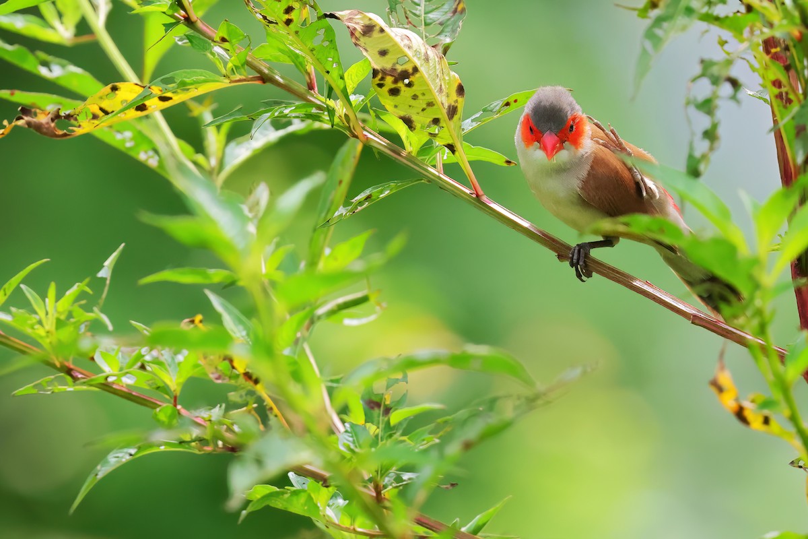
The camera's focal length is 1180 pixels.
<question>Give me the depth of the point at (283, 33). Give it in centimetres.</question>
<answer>38.4 cm.</answer>
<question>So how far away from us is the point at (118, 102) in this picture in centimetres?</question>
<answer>40.5 cm.</answer>
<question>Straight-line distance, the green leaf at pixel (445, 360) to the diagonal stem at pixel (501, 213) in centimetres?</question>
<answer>10.9 cm.</answer>
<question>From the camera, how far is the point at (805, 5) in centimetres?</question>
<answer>32.7 cm.</answer>
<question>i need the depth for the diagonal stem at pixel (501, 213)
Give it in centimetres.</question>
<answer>40.6 cm.</answer>
